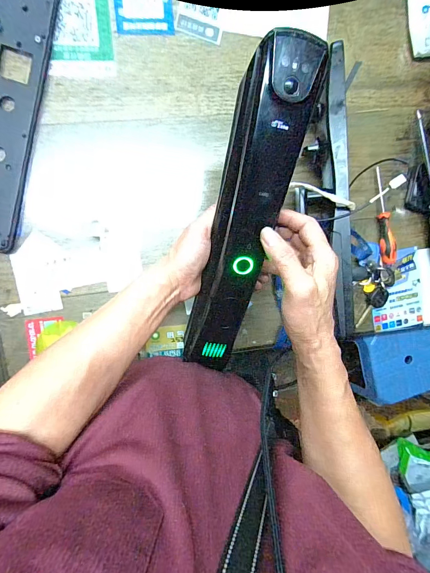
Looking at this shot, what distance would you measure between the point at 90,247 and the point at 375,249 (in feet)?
1.500

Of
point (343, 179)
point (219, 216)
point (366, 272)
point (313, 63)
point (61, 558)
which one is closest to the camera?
point (61, 558)

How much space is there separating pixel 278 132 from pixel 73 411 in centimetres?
31.3

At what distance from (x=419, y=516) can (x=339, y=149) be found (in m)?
1.024

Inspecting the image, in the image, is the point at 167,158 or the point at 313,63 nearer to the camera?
the point at 313,63

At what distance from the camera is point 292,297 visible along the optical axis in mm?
272

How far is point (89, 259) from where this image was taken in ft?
1.494

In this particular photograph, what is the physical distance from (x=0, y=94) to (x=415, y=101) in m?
0.642

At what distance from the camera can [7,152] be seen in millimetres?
423

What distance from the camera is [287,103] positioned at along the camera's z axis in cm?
26.1

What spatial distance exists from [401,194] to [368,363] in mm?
615

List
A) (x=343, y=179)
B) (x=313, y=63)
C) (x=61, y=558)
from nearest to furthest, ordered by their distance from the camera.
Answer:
(x=61, y=558) < (x=313, y=63) < (x=343, y=179)

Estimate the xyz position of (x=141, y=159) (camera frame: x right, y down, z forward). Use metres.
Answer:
(-0.110, -0.189, 0.454)

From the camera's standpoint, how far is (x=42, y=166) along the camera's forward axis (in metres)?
0.435

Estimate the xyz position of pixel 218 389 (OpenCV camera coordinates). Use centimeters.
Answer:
(0.5, 12.6, 37.2)

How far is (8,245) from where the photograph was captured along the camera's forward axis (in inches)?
17.11

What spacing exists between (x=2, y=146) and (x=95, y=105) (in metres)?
0.140

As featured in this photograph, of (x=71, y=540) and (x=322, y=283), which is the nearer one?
(x=71, y=540)

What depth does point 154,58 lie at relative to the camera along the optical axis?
451 millimetres

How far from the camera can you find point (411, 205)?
1.717 ft

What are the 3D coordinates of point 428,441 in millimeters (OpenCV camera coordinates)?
(714, 520, 1019)

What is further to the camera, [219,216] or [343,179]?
[343,179]

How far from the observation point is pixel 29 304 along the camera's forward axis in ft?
1.473
